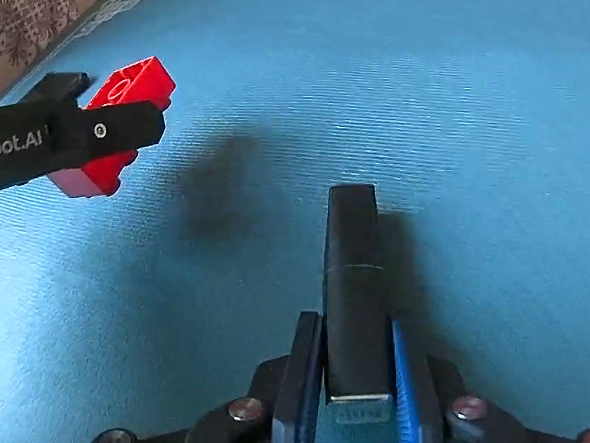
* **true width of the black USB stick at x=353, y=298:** 2 cm
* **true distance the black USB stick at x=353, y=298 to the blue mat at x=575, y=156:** 12 cm
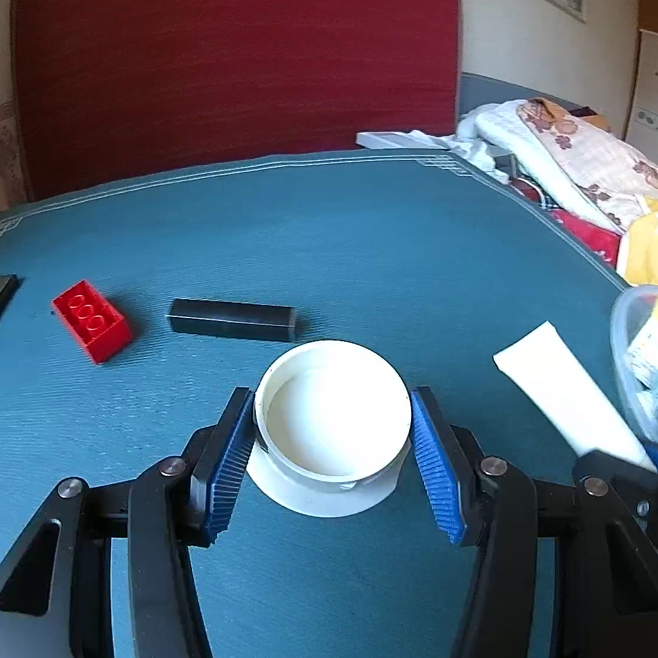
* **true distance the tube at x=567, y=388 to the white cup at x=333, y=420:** 11 cm
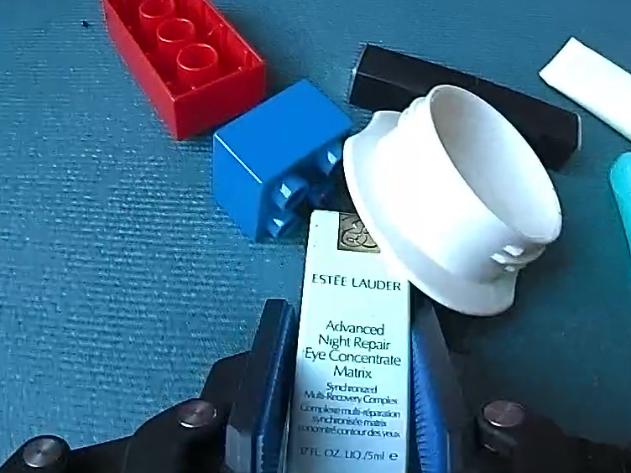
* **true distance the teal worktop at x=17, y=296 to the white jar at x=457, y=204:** 12 cm
